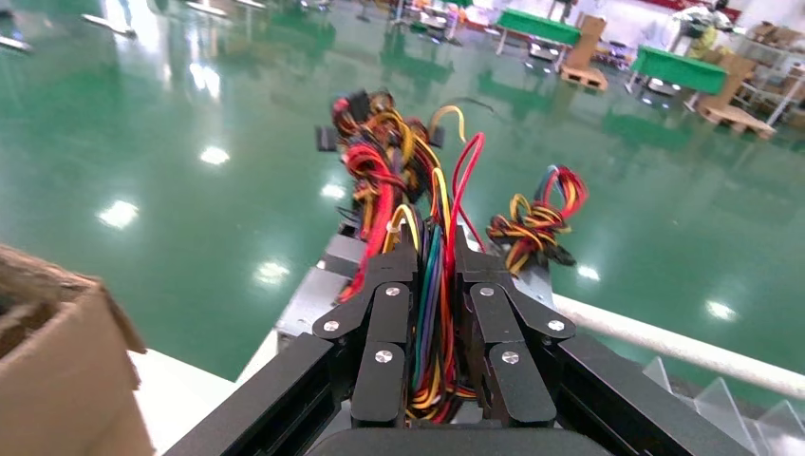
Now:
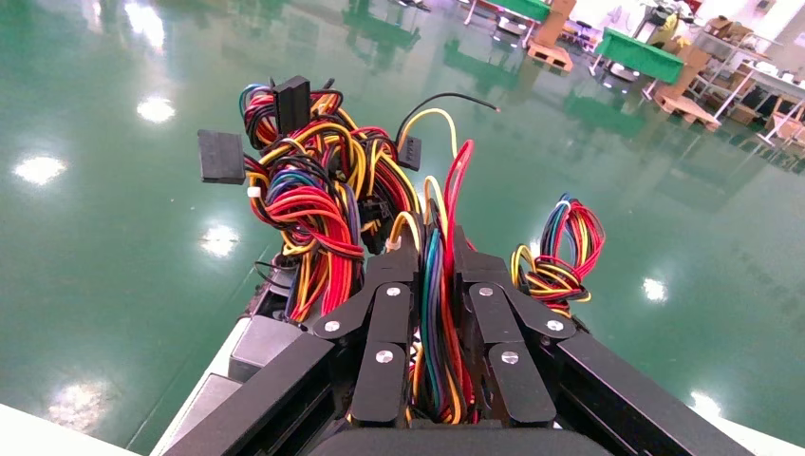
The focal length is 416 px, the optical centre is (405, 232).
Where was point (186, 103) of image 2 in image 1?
[243, 146]
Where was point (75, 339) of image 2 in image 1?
[159, 348]
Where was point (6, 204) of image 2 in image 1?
[103, 237]
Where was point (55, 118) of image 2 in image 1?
[139, 164]
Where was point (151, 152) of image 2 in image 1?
[216, 188]
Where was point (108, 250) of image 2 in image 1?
[184, 272]
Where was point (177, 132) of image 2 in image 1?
[237, 171]
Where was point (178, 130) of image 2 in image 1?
[238, 169]
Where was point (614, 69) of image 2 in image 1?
[652, 85]
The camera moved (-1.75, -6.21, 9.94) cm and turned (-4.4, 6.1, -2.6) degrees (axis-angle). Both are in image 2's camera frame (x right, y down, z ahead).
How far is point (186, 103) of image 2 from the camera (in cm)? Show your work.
Match in image 1: (243, 146)
Lens distortion: small
Corrected for the turn = (243, 146) rotated by (4.4, -6.1, 2.6) degrees = (191, 98)
Shift in x = 191 - 186 = 5 px, too small to triangulate
Depth by eye: about 200.4 cm
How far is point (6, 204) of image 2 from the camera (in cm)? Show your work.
Match in image 1: (103, 237)
Lens distortion: small
Corrected for the turn = (103, 237) rotated by (4.4, -6.1, 2.6) degrees = (29, 188)
Shift in x = 29 - 6 = 23 px
Pixels from centre = 29 - 405 = -376 px
Depth = (focal length * move right - pixels from centre * move ahead) / shift = (416 * (-1.75) - (-376) * 9.94) / 23 = (-728 - (-3737.44)) / 23 = 3009.44 / 23 = 130.8 cm
